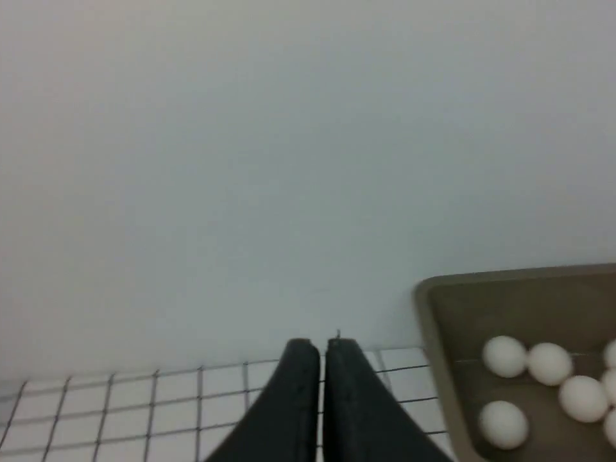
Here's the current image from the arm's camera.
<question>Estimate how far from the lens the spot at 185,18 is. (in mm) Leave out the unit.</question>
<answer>404</answer>
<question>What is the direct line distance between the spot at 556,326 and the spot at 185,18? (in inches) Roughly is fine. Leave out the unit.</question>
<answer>17</answer>
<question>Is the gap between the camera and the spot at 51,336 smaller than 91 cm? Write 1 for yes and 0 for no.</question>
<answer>1</answer>
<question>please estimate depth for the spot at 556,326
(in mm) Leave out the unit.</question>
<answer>574</answer>
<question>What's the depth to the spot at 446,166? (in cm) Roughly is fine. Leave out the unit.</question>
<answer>51</answer>
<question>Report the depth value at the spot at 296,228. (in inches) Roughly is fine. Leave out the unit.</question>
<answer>20</answer>
